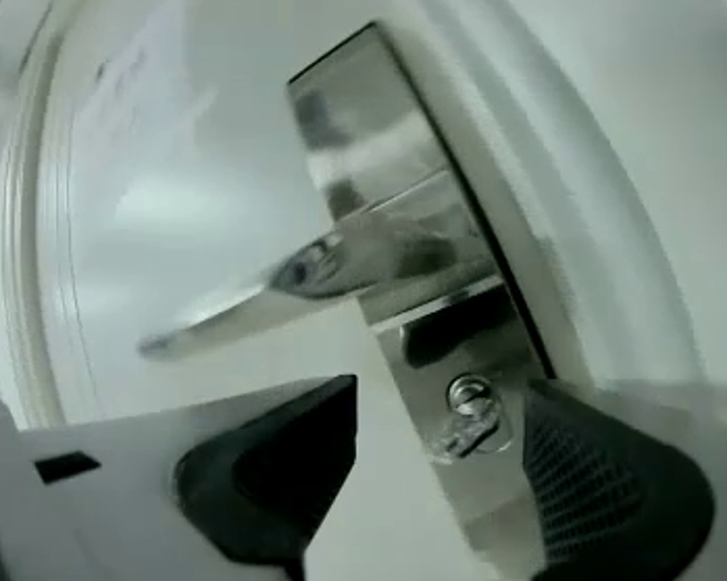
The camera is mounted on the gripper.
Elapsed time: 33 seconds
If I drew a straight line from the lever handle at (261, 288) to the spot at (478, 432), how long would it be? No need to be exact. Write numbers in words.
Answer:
eleven centimetres
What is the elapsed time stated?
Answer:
The stated elapsed time is 33 seconds.
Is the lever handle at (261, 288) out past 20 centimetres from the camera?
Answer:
no
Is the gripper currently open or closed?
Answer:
The gripper is open.
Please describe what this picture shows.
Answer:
The picture shows a gripper with two black fingertips in front of a pale door fitted with a shiny metal lever handle and a lock on a metal plate.
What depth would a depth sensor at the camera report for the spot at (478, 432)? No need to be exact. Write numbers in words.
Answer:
fourteen centimetres
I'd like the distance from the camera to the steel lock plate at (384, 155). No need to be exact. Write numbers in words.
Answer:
fourteen centimetres
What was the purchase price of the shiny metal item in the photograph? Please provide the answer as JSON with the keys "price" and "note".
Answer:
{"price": null, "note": "The price cannot be determined from the photograph."}
